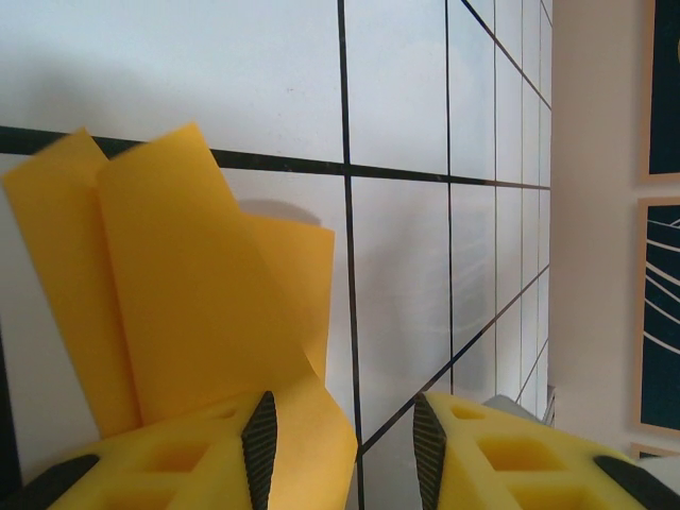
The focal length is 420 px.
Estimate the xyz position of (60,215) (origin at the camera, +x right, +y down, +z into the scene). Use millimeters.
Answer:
(-45, -7, 68)

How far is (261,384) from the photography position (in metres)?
0.10

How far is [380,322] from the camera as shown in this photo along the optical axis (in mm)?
161

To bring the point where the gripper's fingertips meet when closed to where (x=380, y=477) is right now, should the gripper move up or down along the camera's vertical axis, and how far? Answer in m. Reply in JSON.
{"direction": "down", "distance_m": 0.053}

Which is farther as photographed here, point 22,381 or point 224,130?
point 224,130

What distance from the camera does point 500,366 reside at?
1.093ft

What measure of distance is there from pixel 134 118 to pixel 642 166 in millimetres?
662

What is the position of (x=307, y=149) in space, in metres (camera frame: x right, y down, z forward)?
(-0.009, -0.031, 0.121)

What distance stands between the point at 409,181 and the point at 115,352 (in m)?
0.14

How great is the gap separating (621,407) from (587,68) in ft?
1.58

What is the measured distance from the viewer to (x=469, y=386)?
0.26 m

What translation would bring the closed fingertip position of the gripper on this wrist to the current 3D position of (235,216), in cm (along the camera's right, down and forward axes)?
(-2.5, -4.4, 0.1)

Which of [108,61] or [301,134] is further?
[301,134]

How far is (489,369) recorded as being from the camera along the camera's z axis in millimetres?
304

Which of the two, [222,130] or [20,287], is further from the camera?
[222,130]

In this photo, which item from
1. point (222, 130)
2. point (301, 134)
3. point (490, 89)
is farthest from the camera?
point (490, 89)

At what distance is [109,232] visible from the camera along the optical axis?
0.07 m

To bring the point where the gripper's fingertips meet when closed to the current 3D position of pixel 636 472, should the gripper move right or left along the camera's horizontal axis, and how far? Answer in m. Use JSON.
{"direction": "right", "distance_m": 0.042}

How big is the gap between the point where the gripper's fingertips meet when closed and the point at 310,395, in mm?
29

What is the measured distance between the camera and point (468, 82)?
24.4 centimetres

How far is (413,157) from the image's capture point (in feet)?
0.60

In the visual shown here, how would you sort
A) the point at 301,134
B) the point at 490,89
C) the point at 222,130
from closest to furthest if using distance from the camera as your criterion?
the point at 222,130
the point at 301,134
the point at 490,89

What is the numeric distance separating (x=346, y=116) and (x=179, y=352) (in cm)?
9.1

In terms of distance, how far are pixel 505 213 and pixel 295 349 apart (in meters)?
0.27

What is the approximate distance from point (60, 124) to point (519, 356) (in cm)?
41.0

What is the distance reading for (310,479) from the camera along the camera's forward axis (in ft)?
0.41

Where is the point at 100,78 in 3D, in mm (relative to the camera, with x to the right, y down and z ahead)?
(-41, -31, 72)
